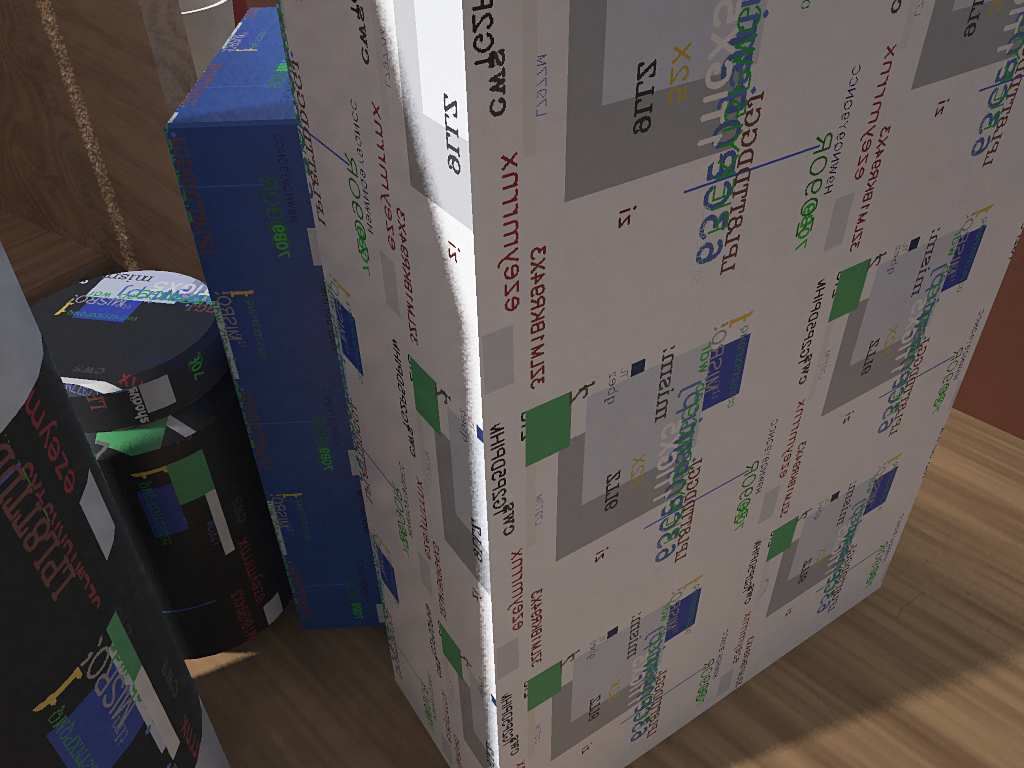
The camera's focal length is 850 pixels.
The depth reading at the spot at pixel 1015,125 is 17.5 centimeters.
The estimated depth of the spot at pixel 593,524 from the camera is 16.2 centimeters.
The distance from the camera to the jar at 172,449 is 21.2 centimeters.
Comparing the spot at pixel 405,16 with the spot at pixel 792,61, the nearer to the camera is the spot at pixel 405,16.
